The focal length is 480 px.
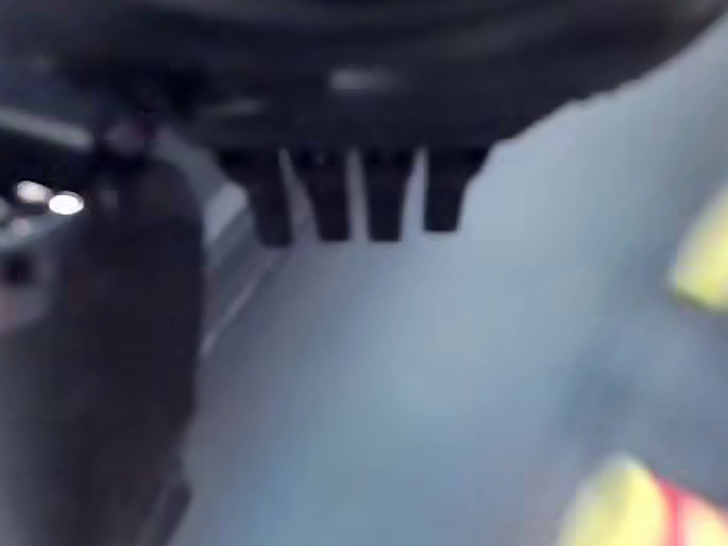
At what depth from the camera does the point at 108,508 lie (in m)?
0.086

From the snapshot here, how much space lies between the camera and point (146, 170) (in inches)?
2.71

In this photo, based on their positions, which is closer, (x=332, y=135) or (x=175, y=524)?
(x=332, y=135)

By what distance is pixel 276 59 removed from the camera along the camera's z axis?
0.176ft

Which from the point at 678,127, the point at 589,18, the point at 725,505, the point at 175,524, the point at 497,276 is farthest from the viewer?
the point at 678,127

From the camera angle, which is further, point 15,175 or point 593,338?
point 593,338

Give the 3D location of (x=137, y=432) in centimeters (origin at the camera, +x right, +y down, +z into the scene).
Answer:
(-4.0, 2.8, 8.7)

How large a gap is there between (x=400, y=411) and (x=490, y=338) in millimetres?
79

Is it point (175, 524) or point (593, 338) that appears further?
point (593, 338)

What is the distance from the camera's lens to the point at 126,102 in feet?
0.195

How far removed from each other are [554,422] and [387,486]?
0.110m

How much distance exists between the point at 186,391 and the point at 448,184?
0.067 metres

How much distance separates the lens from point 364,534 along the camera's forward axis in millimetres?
288

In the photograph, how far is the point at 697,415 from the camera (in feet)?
0.931

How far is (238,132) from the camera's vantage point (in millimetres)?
64

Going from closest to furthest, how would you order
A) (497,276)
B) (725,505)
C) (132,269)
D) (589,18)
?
1. (589,18)
2. (132,269)
3. (725,505)
4. (497,276)

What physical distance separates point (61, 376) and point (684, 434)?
32.3cm

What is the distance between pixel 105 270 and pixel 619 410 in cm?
30.9

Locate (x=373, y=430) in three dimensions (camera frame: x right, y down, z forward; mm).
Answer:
(6, 101, 311)

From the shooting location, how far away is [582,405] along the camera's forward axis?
29.9cm

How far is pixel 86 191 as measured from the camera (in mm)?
62

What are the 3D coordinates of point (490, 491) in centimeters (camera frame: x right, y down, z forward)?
(7.6, 13.0, 29.0)

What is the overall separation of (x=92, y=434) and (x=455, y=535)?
260 mm
